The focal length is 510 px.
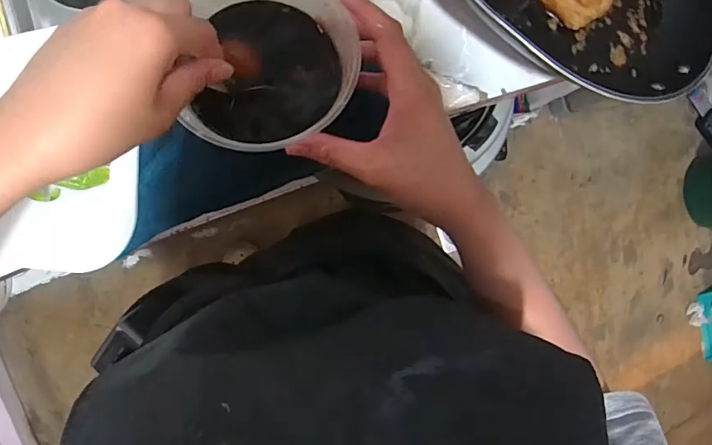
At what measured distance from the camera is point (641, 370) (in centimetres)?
135.2

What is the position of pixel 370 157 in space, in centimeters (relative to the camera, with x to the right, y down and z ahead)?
(0.9, -3.7, 29.3)

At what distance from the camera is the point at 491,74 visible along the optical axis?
392 millimetres

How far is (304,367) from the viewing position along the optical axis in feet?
0.672

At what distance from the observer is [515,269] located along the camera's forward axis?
1.012 feet

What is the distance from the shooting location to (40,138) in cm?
18.1

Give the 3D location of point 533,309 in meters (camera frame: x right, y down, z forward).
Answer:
(0.118, 0.052, 0.312)

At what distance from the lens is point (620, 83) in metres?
0.368

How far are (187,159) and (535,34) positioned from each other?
287 millimetres

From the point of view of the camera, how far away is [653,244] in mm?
1410

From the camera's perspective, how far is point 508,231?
0.312 metres

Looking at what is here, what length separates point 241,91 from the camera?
30.6 cm

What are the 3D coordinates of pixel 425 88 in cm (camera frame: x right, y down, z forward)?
(4.3, -7.7, 28.9)
